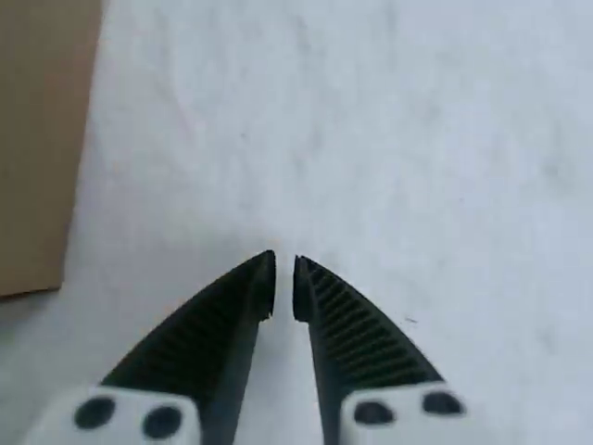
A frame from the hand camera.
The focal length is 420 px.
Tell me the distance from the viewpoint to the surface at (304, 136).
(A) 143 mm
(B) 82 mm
(A) 143 mm

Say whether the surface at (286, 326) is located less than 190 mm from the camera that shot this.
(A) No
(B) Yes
(B) Yes

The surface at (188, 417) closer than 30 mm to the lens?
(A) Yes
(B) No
(B) No

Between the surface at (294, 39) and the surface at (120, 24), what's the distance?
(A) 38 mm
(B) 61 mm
(B) 61 mm

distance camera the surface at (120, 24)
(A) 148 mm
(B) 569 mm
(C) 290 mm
(A) 148 mm

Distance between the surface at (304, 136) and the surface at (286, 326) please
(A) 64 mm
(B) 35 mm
(A) 64 mm

